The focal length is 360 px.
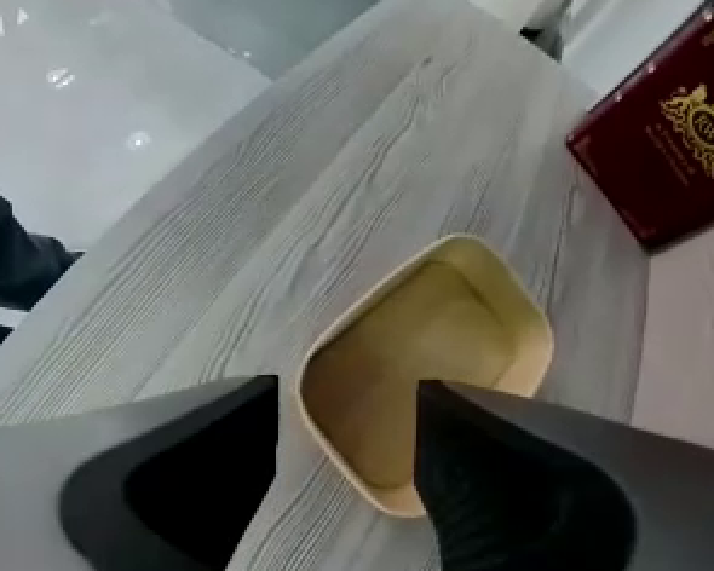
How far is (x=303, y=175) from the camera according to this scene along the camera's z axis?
27.3 centimetres

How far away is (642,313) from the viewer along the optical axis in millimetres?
346

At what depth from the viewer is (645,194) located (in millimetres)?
339

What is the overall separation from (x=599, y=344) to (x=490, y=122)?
0.25 metres

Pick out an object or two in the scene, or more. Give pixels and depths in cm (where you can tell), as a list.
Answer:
- container (422, 366): 25.5 cm
- dark red book (693, 136)

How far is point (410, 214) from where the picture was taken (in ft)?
0.96

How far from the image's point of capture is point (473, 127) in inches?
13.51

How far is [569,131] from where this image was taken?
395 mm

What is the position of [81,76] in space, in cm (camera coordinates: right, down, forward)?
(-89.1, -63.1, 86.8)

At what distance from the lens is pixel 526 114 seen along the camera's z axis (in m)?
0.38

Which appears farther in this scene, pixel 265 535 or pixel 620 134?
pixel 620 134

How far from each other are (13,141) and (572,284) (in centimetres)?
135.9

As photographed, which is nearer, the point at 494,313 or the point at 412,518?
the point at 412,518

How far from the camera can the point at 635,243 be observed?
375 millimetres

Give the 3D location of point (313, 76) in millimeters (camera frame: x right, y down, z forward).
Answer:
(-41, -194, 303)

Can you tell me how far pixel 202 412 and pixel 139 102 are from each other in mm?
1190

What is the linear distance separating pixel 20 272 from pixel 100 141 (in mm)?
568

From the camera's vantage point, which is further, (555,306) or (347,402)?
(555,306)
